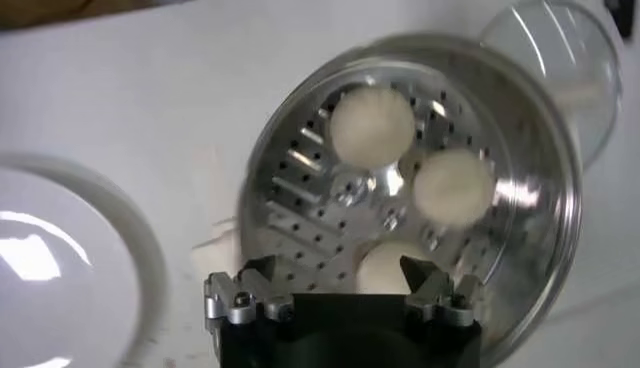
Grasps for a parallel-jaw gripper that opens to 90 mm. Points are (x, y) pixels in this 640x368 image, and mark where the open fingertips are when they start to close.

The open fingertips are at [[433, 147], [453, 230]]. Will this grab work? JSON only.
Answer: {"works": true}

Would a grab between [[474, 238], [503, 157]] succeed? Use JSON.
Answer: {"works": false, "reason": "slips"}

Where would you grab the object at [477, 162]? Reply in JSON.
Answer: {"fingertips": [[436, 230], [460, 141]]}

